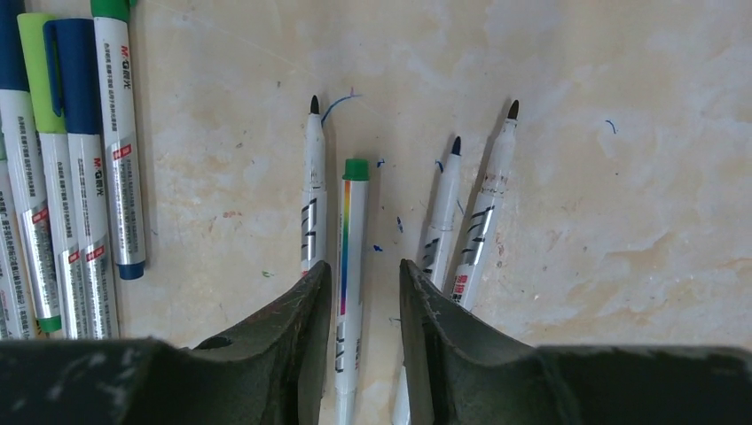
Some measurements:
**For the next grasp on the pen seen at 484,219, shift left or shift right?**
Right, I think.

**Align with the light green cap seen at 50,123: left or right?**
Left, that's it.

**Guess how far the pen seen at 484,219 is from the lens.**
The depth is 0.151m.

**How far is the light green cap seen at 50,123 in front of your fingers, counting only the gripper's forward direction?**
About 0.038m, forward only.

